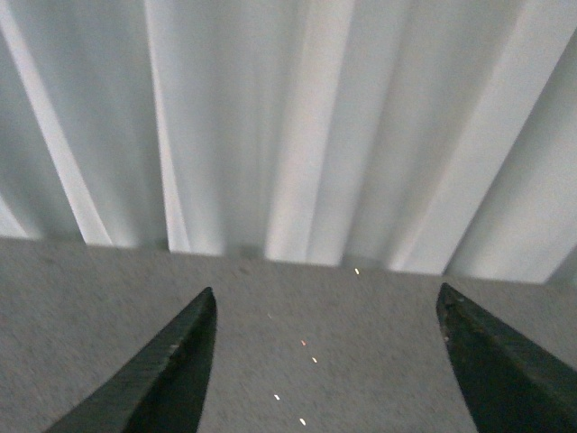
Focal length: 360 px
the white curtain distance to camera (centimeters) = 42.9
